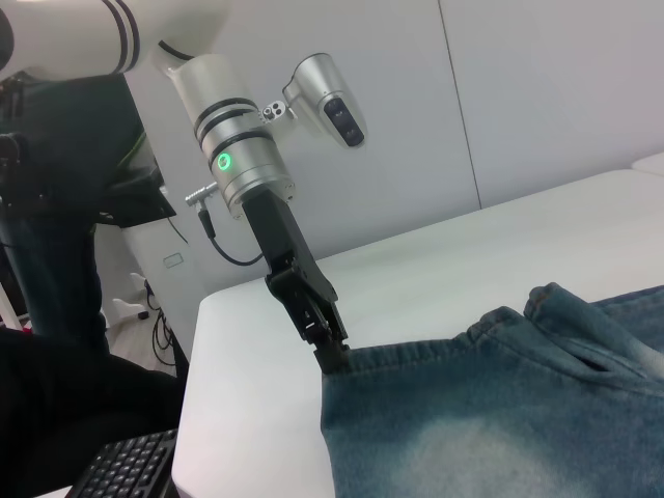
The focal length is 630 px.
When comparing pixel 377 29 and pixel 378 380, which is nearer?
pixel 378 380

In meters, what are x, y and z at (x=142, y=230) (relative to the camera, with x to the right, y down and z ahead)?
(-0.504, -0.051, 1.620)

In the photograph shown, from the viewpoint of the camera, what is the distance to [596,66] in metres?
0.82

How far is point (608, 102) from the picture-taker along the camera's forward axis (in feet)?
2.76

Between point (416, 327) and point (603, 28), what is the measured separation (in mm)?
500

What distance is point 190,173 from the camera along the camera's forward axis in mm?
814

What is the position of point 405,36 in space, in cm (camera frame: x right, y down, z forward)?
(8.2, -26.6, 78.6)

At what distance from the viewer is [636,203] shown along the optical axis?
2.340 feet

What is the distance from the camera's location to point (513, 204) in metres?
0.84

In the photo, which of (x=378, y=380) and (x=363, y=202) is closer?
(x=378, y=380)

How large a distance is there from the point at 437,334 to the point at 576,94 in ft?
1.50

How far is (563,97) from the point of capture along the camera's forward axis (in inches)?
32.80

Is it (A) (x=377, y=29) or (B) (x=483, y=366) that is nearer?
(B) (x=483, y=366)

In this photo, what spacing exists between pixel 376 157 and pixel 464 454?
20.17 inches

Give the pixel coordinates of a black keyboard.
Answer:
(126,461)

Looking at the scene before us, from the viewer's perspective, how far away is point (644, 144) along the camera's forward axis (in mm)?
867

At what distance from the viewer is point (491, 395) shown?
42.7cm

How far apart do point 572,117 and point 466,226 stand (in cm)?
21.0
